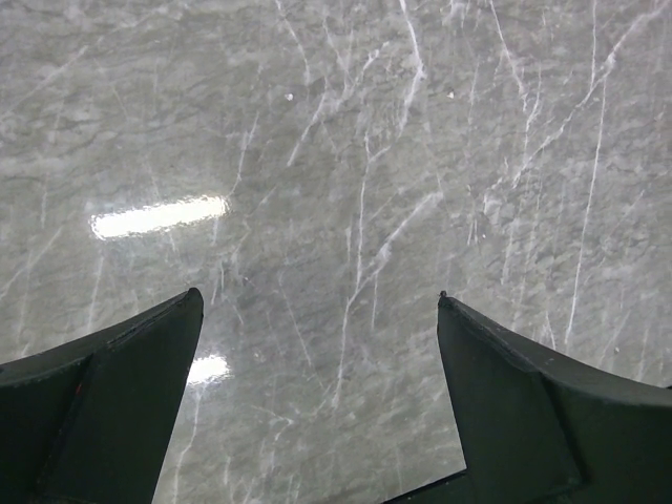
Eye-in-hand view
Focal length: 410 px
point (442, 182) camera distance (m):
0.444
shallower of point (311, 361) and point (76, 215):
point (76, 215)
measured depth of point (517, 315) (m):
0.475
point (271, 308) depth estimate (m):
0.398
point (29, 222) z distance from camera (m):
0.341
